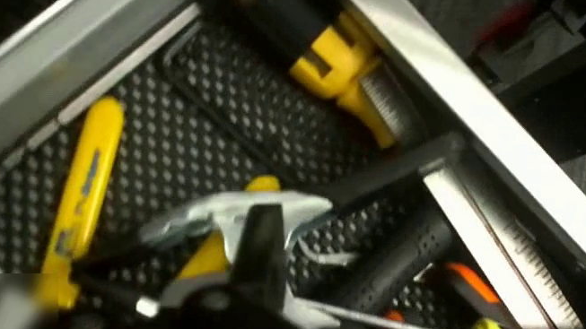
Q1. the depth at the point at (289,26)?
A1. Approximately 13 in.

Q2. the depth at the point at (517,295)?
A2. Approximately 13 in.

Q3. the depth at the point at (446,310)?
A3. Approximately 14 in.

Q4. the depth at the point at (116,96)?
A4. Approximately 13 in.

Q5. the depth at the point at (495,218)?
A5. Approximately 13 in.

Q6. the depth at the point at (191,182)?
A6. Approximately 13 in.

